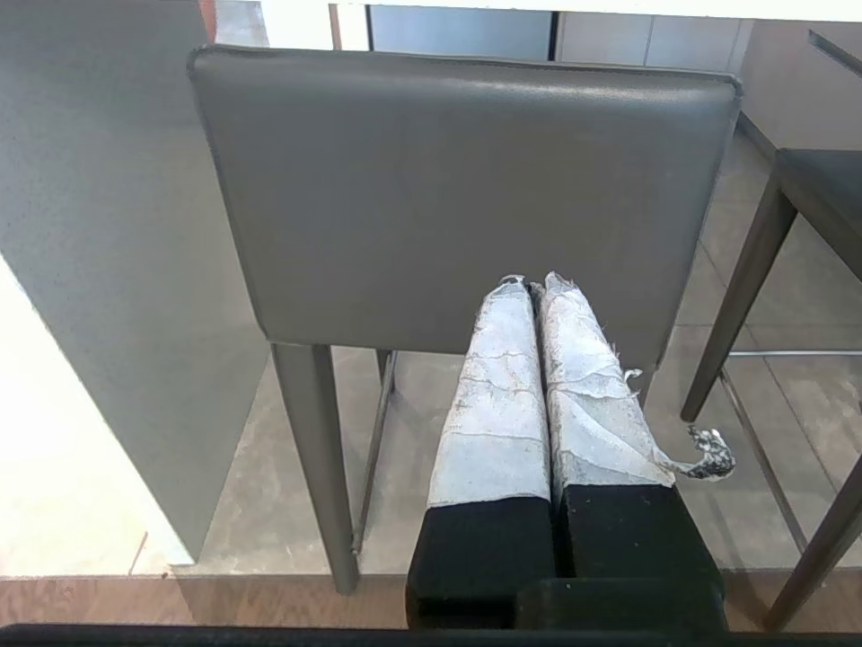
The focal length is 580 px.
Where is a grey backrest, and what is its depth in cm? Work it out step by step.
Location: (428, 176)
Endpoints: (222, 188), (701, 222)
Span in pixels = sqrt((701 - 222)^2 + (222 - 188)^2) = 480 px
Actual span ≈ 35.2 cm
Depth = focal length * actual span / span in pixels = 580 * 35.2 / 480 = 42.5 cm
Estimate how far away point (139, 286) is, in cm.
74.3
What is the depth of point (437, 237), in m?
0.439
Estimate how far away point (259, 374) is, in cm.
117.2
